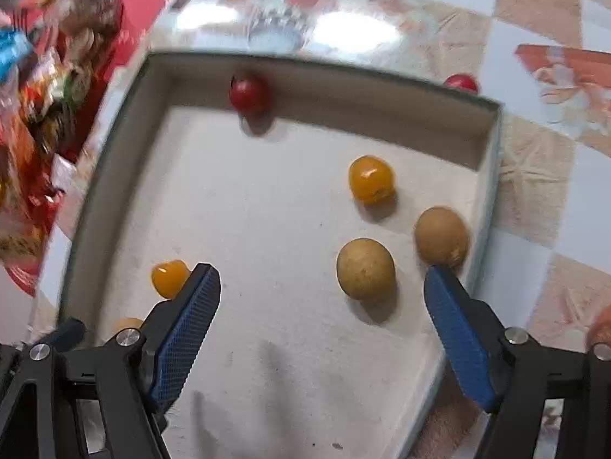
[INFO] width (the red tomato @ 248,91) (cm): 2.3
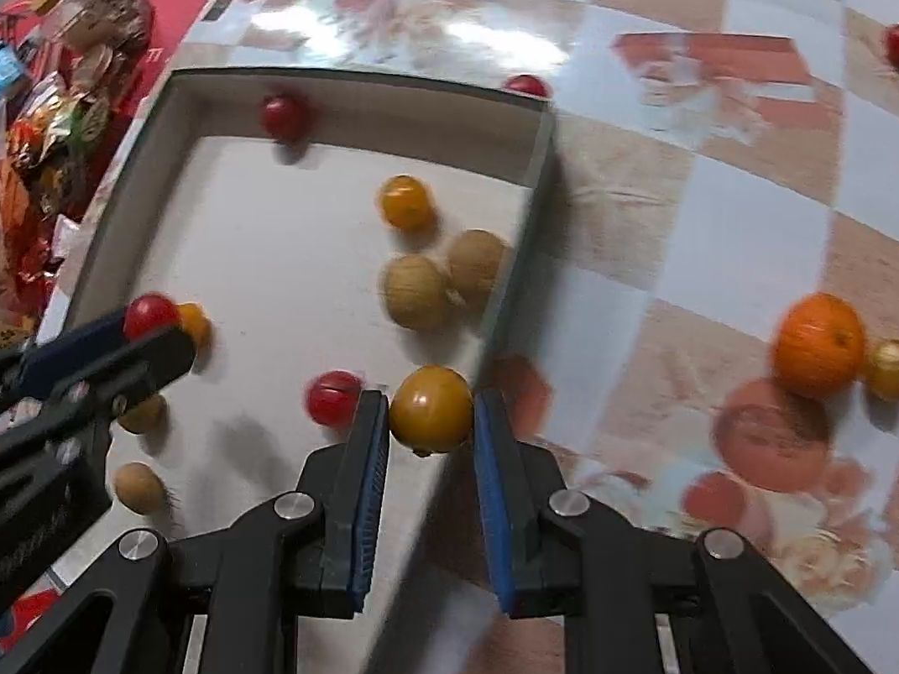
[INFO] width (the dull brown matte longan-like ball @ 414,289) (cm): 2.3
